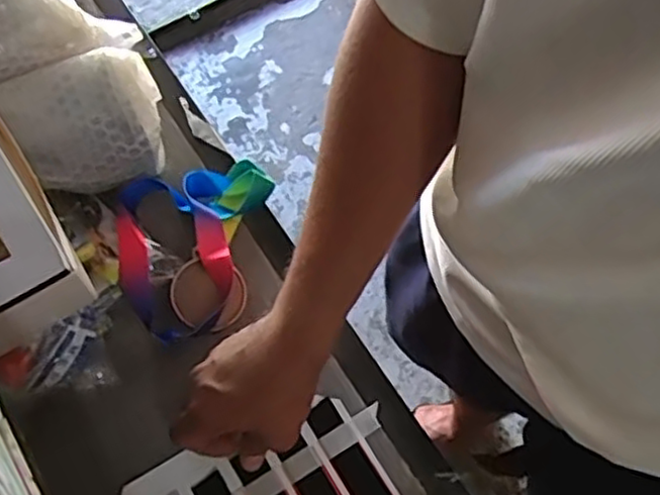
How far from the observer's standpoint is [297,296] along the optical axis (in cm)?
46.7

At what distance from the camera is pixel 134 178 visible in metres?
0.630

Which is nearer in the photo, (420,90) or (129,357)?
(420,90)

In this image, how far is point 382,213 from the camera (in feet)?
1.479

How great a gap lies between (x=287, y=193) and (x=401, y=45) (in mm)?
1112

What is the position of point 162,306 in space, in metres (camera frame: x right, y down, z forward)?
(-0.140, 0.049, 0.589)

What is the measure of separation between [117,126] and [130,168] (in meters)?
0.039

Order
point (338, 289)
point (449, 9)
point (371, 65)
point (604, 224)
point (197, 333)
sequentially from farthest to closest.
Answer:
1. point (197, 333)
2. point (338, 289)
3. point (371, 65)
4. point (449, 9)
5. point (604, 224)

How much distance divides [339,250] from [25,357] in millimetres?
236

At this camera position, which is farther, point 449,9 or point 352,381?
point 352,381

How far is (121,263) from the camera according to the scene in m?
0.581

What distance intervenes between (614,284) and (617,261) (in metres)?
0.014

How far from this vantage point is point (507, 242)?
37.8cm

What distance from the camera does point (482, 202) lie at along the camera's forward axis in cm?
38.0

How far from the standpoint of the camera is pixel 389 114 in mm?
416

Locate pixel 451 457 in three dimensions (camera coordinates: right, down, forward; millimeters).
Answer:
(229, 395, 1329)

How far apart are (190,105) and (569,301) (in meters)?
0.466

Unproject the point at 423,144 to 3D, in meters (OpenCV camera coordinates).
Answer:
(0.058, -0.063, 0.433)

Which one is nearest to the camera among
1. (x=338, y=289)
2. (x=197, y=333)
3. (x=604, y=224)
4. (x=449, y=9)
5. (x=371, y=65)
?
(x=604, y=224)

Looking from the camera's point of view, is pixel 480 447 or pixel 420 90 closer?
pixel 420 90

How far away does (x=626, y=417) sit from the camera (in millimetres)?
383

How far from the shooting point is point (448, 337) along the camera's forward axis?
0.608 metres

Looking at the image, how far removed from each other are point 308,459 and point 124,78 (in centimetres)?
34.1
